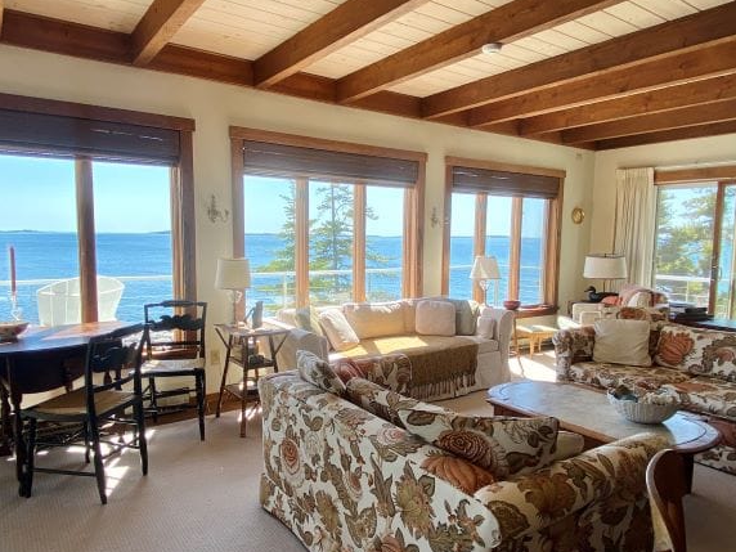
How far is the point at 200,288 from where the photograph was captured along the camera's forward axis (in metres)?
4.22

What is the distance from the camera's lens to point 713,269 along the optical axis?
20.5 feet

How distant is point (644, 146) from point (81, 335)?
261 inches

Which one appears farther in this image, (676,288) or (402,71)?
(676,288)

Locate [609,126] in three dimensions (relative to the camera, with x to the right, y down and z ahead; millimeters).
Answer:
(2910, -1795, 6548)

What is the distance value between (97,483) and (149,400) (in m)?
1.11

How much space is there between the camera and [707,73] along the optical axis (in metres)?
3.84

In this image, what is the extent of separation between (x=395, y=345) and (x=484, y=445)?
290cm

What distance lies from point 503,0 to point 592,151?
4732 mm

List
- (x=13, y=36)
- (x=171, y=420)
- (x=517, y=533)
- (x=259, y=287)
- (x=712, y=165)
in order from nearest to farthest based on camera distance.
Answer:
(x=517, y=533) → (x=13, y=36) → (x=171, y=420) → (x=259, y=287) → (x=712, y=165)

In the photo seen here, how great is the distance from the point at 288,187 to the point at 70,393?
2567 millimetres

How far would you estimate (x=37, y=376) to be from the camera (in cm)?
289

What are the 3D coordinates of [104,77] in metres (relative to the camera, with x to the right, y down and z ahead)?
(-1.87, -1.40, 3.72)

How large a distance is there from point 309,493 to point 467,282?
15.3 feet

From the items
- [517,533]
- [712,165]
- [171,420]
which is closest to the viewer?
[517,533]

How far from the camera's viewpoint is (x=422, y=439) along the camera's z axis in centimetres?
179

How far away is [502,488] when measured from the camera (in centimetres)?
151

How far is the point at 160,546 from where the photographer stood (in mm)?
2353

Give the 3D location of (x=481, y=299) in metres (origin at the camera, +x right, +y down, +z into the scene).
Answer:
(1.28, 0.27, 6.03)

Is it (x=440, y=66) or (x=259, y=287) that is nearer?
(x=440, y=66)

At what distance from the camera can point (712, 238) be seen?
245 inches

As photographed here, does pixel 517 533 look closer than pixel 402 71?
Yes

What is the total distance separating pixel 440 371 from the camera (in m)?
4.50
